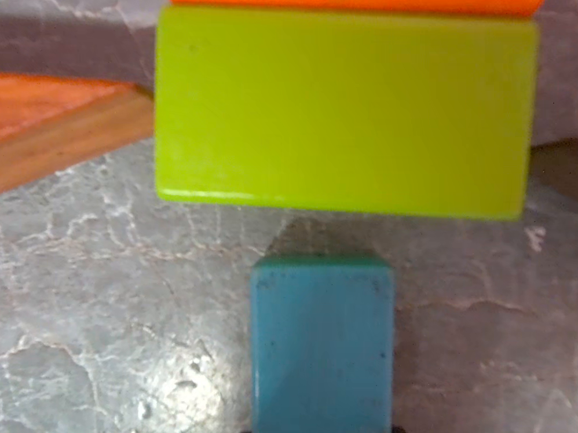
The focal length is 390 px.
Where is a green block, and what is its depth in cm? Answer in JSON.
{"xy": [315, 109], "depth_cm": 6.3}
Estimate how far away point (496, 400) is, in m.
0.10
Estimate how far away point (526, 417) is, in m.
0.10
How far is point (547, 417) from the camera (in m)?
0.10
